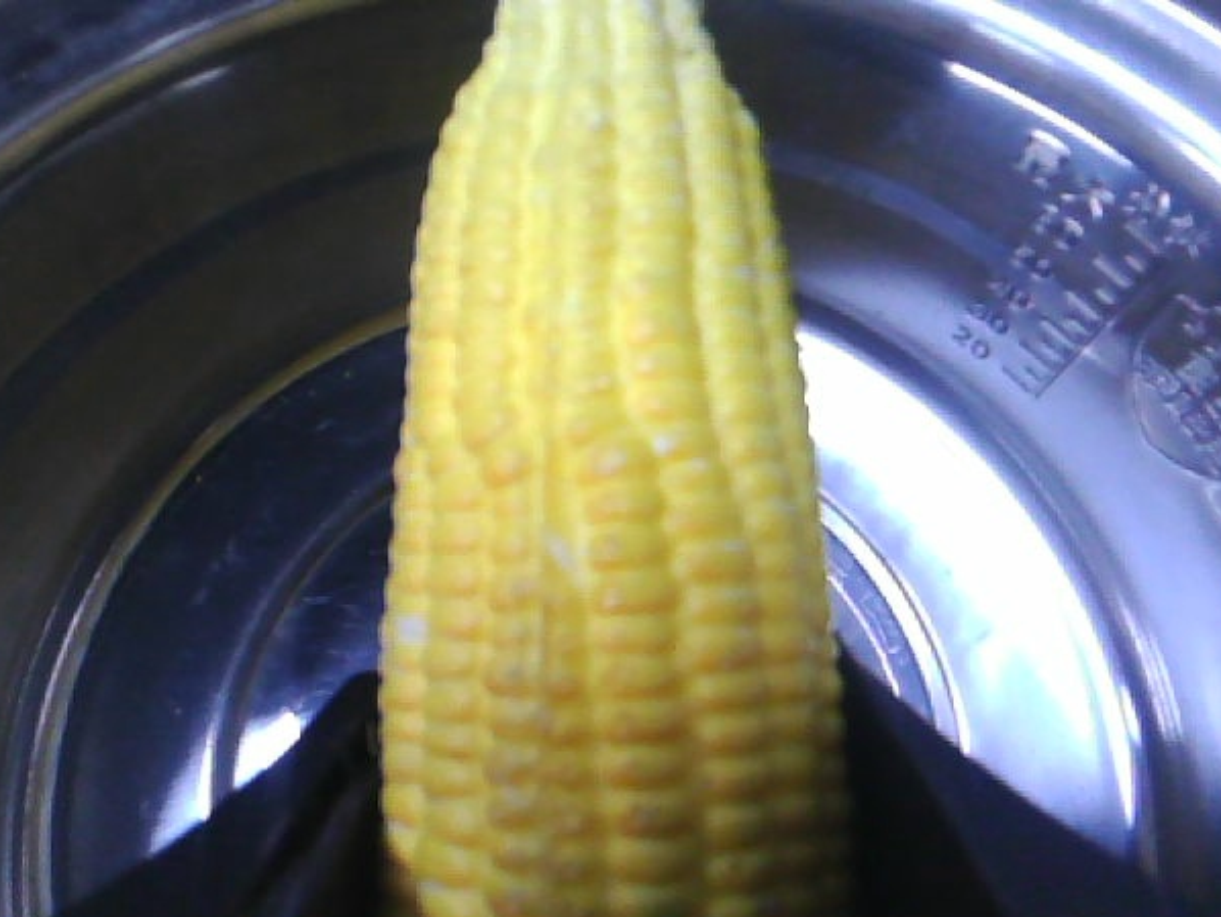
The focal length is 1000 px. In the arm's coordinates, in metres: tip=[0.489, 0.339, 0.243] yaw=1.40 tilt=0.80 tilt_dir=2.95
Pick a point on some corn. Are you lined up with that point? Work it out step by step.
Corn: at (605, 552)
Spot straight below the gripper: (613, 742)
Offset right in the image: about -0.001 m
Offset up in the image: about 0.009 m
Image right, in the arm's axes = (cos(yaw), sin(yaw)) = (cos(1.40), sin(1.40)) = (0.170, 0.985)
Image up, in the arm's axes = (-sin(yaw), cos(yaw)) = (-0.985, 0.170)
Move = offset right * image right + offset up * image up = -0.001 * (0.170, 0.985) + 0.009 * (-0.985, 0.170) = (-0.009, 0.001) m
New position = tip + move = (0.489, 0.339) + (-0.009, 0.001) = (0.480, 0.340) m
Length of the move = sqrt((-0.009)^2 + 0.001^2) = 0.009 m
Lined up (within 0.02 m)? 0.009 < 0.02, so yes
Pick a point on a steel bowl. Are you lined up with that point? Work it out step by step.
Steel bowl: at (1021, 532)
Spot straight below the gripper: (613, 742)
Offset right in the image: about 0.071 m
Offset up in the image: about 0.041 m
Image right, in the arm's axes = (cos(yaw), sin(yaw)) = (cos(1.40), sin(1.40)) = (0.170, 0.985)
Image up, in the arm's axes = (-sin(yaw), cos(yaw)) = (-0.985, 0.170)
Move = offset right * image right + offset up * image up = 0.071 * (0.170, 0.985) + 0.041 * (-0.985, 0.170) = (-0.028, 0.077) m
New position = tip + move = (0.489, 0.339) + (-0.028, 0.077) = (0.461, 0.416) m
Length of the move = sqrt((-0.028)^2 + 0.077^2) = 0.082 m
Lined up (within 0.02 m)? 0.082 >= 0.02, so no
